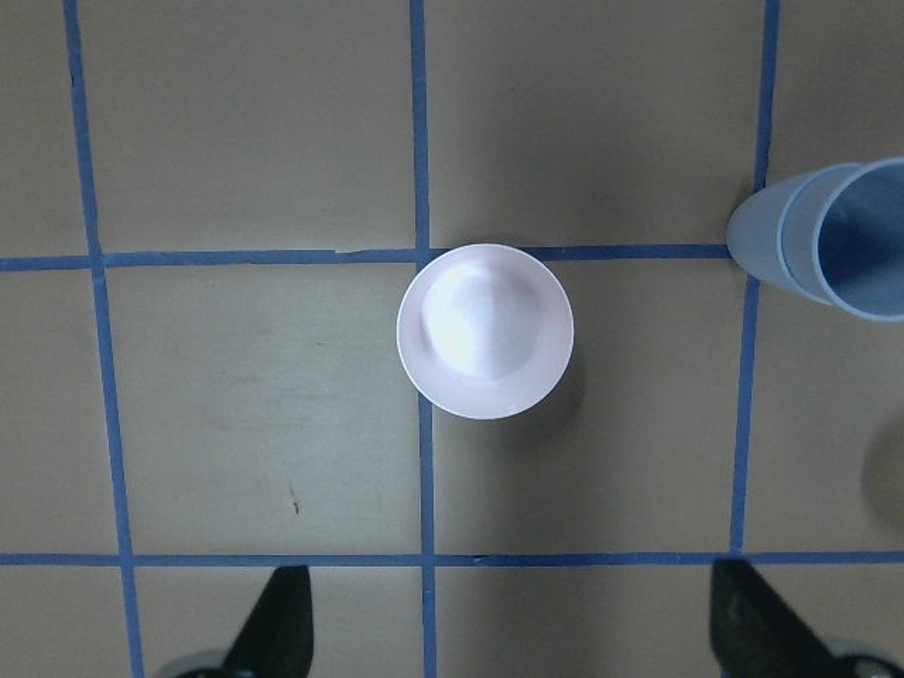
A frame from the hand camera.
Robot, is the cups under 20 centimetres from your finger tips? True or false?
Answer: false
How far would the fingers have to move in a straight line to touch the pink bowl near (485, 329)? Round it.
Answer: 33 centimetres
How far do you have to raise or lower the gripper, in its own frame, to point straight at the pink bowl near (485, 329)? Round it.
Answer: up by 3 centimetres
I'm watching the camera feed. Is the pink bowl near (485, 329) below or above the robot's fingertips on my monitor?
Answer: above
